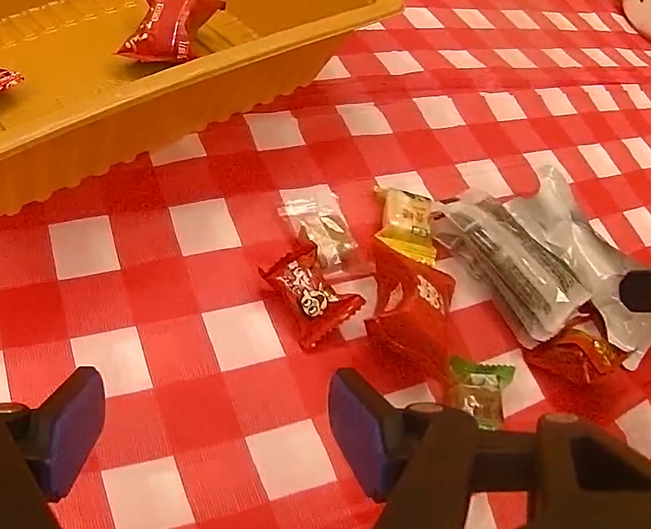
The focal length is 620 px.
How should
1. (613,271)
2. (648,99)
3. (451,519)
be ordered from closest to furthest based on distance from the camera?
(451,519)
(613,271)
(648,99)

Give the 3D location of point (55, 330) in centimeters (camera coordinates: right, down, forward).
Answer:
(-10.7, 2.8, 23.2)

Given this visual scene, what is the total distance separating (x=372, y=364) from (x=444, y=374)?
3.1 centimetres

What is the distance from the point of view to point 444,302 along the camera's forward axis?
27.4 cm

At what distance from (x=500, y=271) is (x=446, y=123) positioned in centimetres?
12.1

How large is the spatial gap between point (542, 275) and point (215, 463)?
173 mm

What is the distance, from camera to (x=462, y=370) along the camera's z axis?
0.258 metres

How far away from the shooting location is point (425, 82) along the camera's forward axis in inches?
15.12

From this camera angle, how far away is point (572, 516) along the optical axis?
6.9 centimetres

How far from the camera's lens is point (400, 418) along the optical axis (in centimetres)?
10.8

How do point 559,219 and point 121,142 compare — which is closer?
point 121,142

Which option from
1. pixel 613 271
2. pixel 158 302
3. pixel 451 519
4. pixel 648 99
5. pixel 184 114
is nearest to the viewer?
pixel 451 519

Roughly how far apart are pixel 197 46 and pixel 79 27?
7.7 centimetres

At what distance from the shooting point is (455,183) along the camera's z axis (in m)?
0.342

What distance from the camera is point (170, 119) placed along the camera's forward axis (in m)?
0.277

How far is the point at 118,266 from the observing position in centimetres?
25.7

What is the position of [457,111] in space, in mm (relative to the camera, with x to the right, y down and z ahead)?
(85, -95, 380)

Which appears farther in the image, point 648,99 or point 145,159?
point 648,99

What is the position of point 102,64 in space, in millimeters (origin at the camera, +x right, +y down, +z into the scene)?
(-126, -116, 328)

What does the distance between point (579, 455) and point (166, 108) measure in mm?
230

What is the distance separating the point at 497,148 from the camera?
0.371 meters

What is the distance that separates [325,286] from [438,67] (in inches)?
8.51

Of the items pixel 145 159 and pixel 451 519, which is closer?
pixel 451 519
